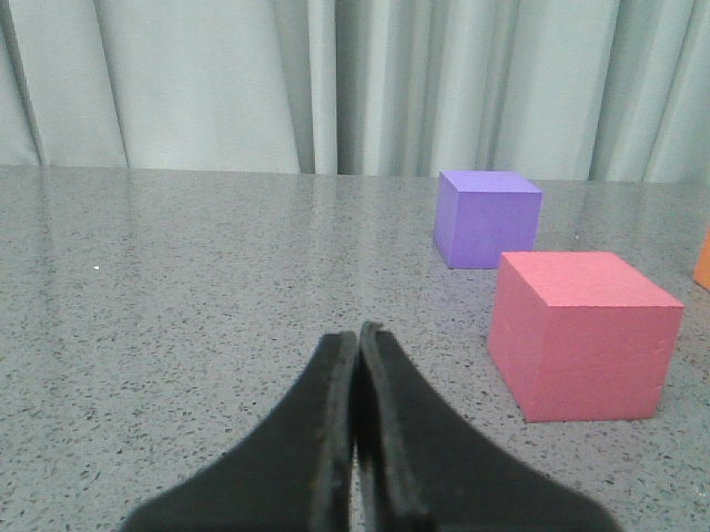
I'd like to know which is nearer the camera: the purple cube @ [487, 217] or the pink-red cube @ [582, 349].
the pink-red cube

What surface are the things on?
A grey speckled surface

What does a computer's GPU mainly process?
Graphics

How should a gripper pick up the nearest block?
Close the jaws evenly on two opposite sides and lift it straight up.

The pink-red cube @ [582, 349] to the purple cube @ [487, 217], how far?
0.167 m

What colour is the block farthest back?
Purple

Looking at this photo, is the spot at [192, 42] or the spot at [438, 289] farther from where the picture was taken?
the spot at [192, 42]

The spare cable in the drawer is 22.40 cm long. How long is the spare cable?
22.40 cm

